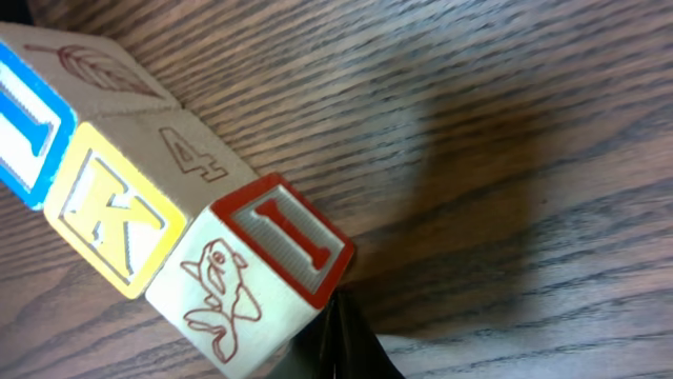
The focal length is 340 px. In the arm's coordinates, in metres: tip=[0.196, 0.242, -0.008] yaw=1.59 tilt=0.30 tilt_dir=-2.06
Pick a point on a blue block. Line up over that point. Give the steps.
Blue block: pixel (38, 119)
Where the gripper would land: (336, 305)
Error right in the image ~ -0.060 m
Error up in the image ~ 0.053 m
Image right, in the arm's axes = (cos(yaw), sin(yaw)) = (cos(1.59), sin(1.59)) = (-0.019, 1.000)
Image up, in the arm's axes = (-sin(yaw), cos(yaw)) = (-1.000, -0.019)
Move = error right * image right + error up * image up = -0.060 * (-0.019, 1.000) + 0.053 * (-1.000, -0.019) = (-0.052, -0.061) m
New position = tip + move = (0.196, 0.242) + (-0.052, -0.061) = (0.144, 0.181) m
Distance to move = sqrt((-0.052)**2 + (-0.061)**2) = 0.080 m
Lined up to begin with (within 0.02 m)? 0.080 >= 0.02, so no
